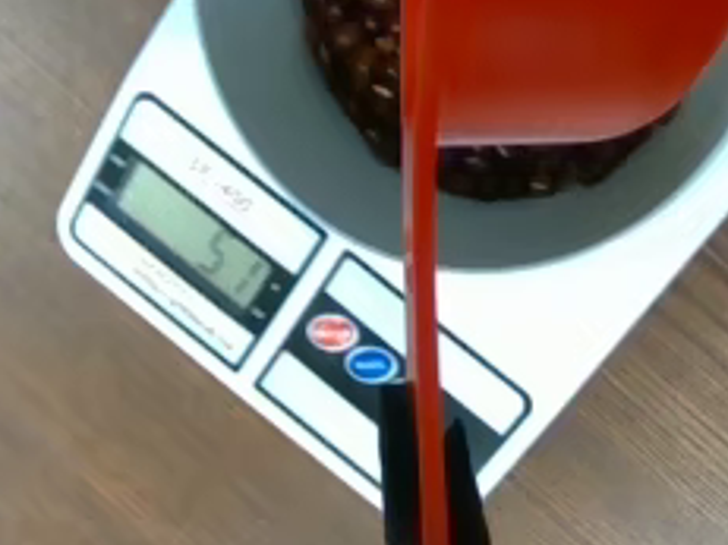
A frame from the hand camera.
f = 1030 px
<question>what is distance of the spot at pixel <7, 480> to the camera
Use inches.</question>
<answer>roughly 14.5 inches</answer>
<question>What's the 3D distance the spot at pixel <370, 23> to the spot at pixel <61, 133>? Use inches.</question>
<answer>roughly 5.3 inches</answer>
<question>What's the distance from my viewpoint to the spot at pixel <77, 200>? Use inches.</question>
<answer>roughly 12.5 inches</answer>
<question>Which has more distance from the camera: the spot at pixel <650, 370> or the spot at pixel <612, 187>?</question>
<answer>the spot at pixel <650, 370></answer>
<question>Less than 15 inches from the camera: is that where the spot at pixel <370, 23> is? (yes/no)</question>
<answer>yes</answer>
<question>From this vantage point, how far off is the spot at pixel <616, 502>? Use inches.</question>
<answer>roughly 11.8 inches</answer>
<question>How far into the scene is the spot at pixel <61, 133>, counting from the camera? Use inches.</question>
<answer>roughly 13.2 inches</answer>
